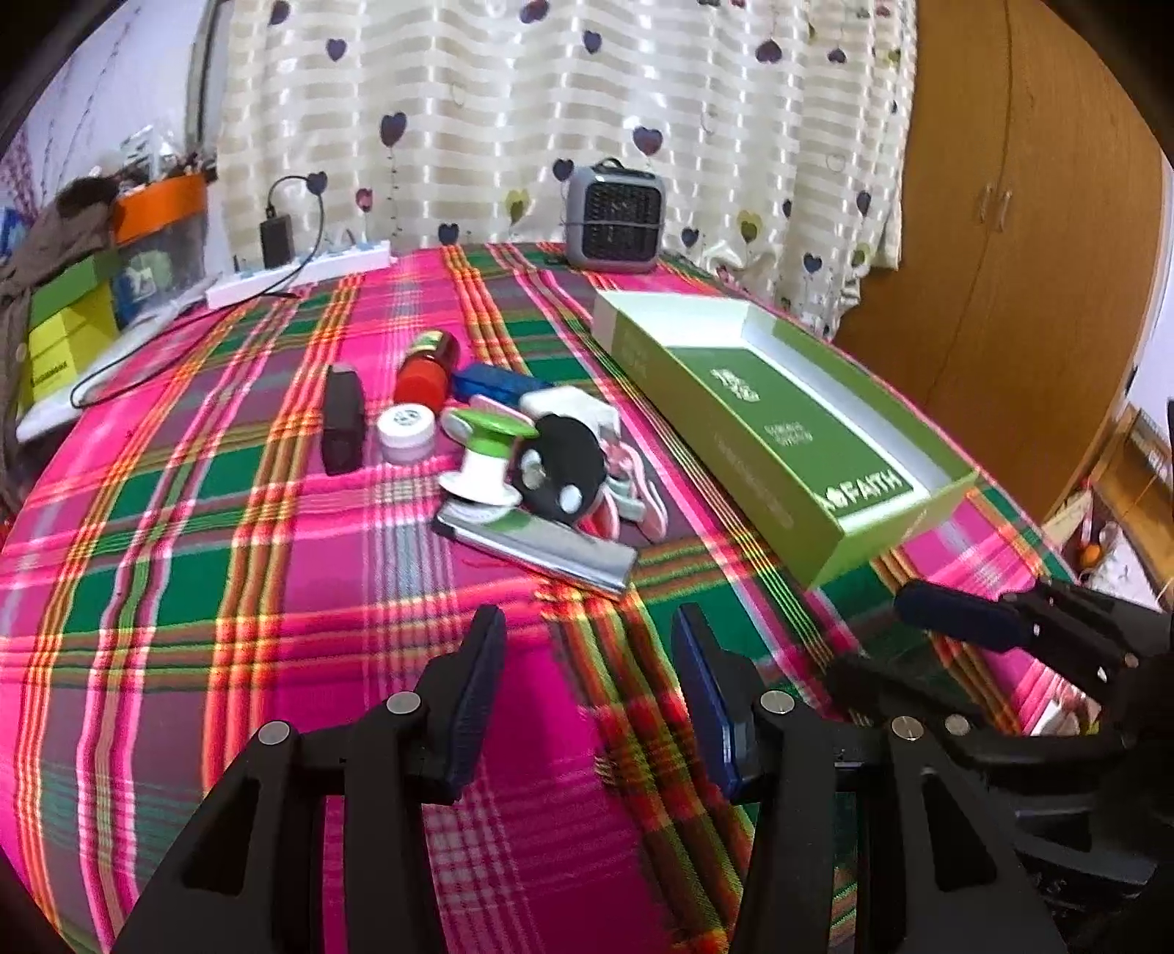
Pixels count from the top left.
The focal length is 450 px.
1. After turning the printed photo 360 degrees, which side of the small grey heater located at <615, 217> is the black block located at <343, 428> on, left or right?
left
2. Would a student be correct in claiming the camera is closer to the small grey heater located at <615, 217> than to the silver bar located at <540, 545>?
no
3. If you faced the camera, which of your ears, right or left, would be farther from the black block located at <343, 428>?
left
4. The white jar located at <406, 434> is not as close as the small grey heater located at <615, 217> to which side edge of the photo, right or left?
right
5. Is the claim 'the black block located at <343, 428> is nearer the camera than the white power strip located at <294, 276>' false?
no
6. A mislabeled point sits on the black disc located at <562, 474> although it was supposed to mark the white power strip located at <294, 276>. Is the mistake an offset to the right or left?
right
